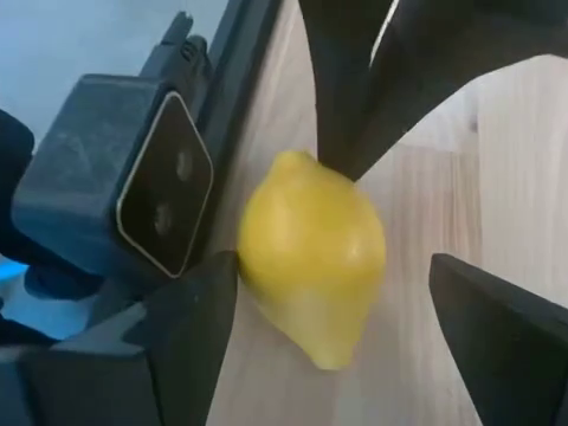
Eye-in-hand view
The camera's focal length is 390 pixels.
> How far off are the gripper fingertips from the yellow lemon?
My estimate: 1.8 centimetres.
